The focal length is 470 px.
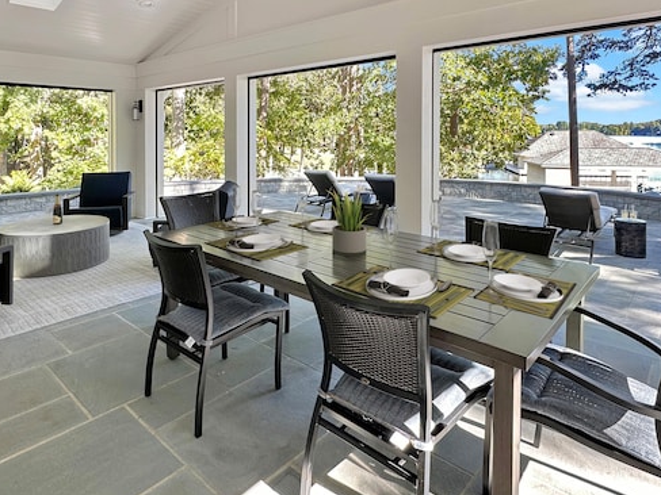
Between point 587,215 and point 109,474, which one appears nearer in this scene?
point 109,474

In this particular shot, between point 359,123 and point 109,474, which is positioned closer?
point 109,474

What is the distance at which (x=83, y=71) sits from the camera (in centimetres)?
734

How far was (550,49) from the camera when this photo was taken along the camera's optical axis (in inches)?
353

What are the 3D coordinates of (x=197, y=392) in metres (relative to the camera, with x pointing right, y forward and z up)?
(-0.67, 2.30, -0.73)

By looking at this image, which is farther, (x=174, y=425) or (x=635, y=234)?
(x=635, y=234)

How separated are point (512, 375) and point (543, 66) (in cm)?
915

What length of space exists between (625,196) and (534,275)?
7419mm

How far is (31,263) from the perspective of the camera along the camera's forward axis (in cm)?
446

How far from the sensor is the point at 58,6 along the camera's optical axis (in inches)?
227

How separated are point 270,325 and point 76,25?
548 centimetres

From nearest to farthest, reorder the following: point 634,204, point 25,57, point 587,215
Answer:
1. point 587,215
2. point 25,57
3. point 634,204

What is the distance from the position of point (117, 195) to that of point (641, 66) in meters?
9.12

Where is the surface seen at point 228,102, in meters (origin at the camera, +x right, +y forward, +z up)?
(-1.41, 6.37, 2.00)

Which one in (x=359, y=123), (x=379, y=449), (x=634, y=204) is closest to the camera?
(x=379, y=449)

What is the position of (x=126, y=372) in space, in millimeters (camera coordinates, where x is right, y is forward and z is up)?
(-1215, 2730, -746)

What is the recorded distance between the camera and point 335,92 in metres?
10.5

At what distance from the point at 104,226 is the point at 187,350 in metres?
3.38

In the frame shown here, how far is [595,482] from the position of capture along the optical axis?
1.91 m

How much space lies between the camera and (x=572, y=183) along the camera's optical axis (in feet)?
29.6

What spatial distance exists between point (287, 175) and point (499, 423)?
1054 cm

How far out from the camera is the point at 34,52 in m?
6.75

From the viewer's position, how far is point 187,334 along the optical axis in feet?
7.50
